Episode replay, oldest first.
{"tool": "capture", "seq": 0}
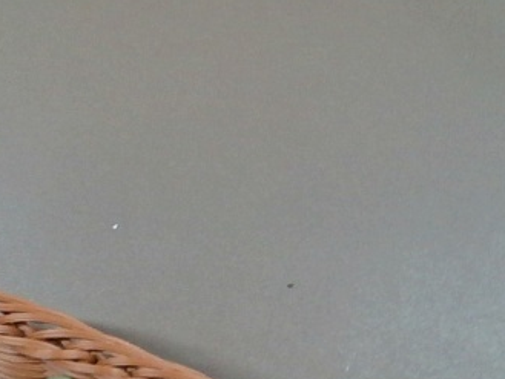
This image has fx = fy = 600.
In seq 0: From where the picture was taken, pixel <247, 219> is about 28 cm away.
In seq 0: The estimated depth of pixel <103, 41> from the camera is 30 cm.
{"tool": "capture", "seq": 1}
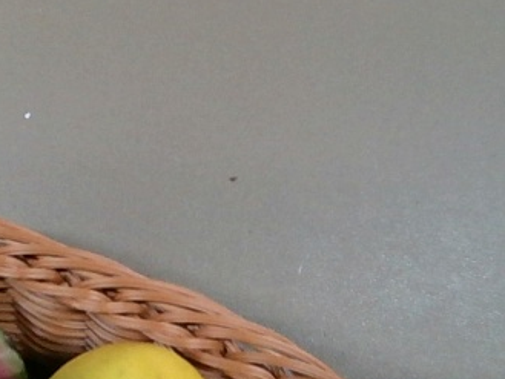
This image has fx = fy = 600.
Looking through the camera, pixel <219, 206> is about 23 cm away.
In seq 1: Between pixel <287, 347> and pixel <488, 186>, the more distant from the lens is pixel <488, 186>.
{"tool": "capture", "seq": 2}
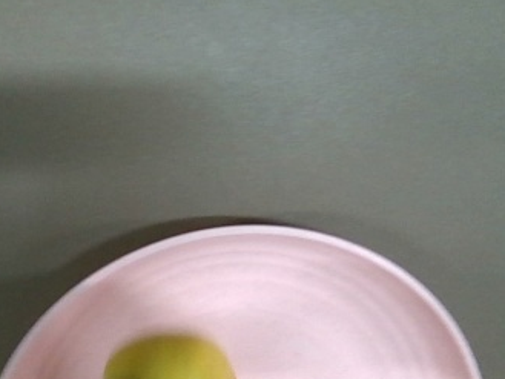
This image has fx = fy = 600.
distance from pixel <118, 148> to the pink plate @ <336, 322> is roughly 11 cm
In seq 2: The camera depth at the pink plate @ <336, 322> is 24 cm.
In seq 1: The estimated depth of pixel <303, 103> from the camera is 25 cm.
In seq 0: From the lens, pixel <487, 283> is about 27 cm away.
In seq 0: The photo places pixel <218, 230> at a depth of 28 cm.
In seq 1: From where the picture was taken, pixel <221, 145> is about 24 cm away.
